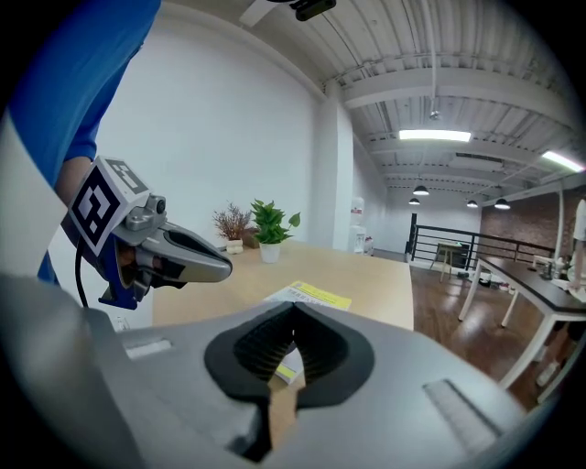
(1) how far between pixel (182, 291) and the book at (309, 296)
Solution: 0.388 m
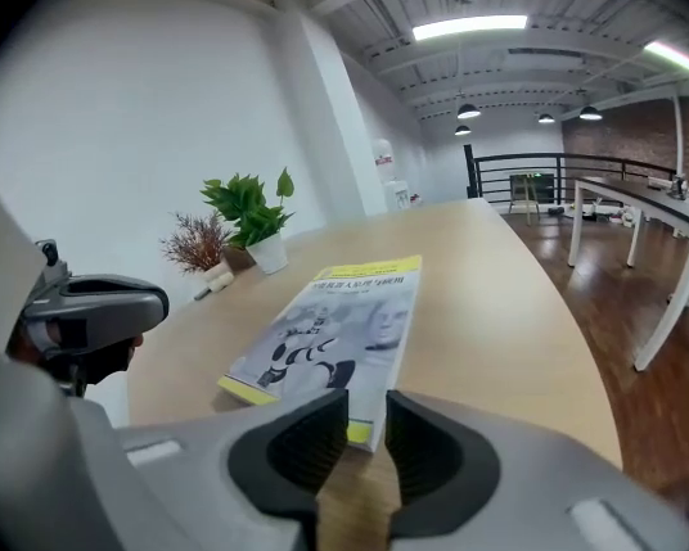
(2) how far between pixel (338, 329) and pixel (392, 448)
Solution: 0.127 m
